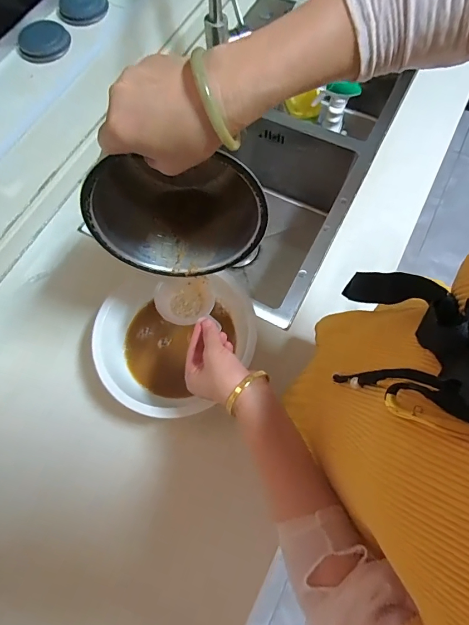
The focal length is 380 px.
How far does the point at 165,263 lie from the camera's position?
0.442 metres

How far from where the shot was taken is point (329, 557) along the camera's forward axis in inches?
11.65

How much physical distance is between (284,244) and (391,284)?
22.05 inches

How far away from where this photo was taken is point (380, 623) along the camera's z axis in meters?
0.247

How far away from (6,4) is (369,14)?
2.715 ft

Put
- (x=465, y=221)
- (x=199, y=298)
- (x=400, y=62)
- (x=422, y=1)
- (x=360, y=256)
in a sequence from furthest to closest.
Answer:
(x=465, y=221)
(x=360, y=256)
(x=199, y=298)
(x=400, y=62)
(x=422, y=1)

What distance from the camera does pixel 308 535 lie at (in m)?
0.310

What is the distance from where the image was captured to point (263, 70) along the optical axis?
0.799ft

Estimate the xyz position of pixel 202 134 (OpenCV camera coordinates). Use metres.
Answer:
(-0.022, -0.121, 0.257)

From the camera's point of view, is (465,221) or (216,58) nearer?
(216,58)

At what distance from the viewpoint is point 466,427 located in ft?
0.613

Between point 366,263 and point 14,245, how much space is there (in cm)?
59.7

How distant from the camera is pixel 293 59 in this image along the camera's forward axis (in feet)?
0.787

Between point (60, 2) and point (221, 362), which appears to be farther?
point (60, 2)

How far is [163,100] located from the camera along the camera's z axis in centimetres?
25.0

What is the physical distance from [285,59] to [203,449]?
0.653m

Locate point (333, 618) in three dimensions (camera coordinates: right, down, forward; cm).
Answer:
(7.1, 21.9, 27.1)

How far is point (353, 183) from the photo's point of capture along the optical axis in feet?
2.380

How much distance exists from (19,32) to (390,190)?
0.680 m

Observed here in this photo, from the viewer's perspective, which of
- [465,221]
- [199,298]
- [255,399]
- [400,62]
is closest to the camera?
[400,62]

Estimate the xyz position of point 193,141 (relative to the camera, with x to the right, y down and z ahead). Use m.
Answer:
(-0.028, -0.117, 0.261)

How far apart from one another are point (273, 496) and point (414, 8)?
364mm

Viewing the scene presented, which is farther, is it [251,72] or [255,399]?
[255,399]
